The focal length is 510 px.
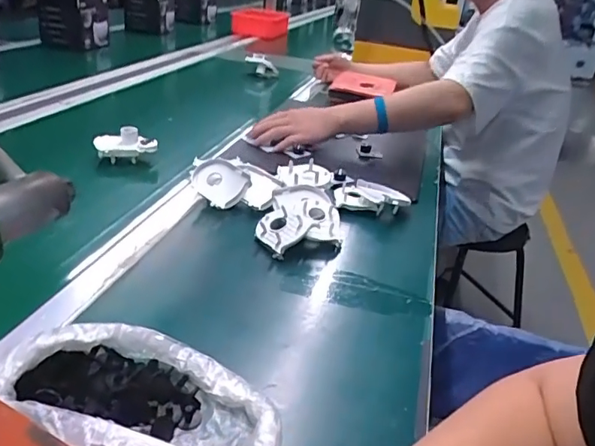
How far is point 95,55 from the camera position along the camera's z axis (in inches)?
59.58

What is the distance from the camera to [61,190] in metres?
0.264

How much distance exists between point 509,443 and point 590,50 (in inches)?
85.87

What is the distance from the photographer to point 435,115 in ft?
3.161

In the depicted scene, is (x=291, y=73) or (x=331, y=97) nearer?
(x=331, y=97)

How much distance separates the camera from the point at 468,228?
4.105 ft

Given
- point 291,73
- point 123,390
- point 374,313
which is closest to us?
point 123,390

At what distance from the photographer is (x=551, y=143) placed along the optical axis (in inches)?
42.83

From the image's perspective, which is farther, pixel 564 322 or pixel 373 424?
pixel 564 322

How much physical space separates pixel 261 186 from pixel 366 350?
1.027ft

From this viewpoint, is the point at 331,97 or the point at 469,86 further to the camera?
the point at 331,97

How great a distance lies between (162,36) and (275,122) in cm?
122.8

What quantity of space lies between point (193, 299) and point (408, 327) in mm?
236

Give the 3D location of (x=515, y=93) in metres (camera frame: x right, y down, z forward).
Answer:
(0.424, -0.252, 0.983)

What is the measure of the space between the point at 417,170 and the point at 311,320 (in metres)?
0.531

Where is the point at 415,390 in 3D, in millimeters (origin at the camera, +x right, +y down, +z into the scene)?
(107, 152, 461)

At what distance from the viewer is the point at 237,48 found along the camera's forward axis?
1774 mm

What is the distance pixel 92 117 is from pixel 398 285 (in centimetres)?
105.9

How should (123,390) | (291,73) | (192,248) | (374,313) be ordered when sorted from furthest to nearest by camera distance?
1. (291,73)
2. (192,248)
3. (374,313)
4. (123,390)

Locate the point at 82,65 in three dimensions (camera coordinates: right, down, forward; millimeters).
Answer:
(-669, -490, 1574)

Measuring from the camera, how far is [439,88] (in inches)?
35.16

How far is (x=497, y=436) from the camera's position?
32.8cm

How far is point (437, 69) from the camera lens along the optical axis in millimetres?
1425
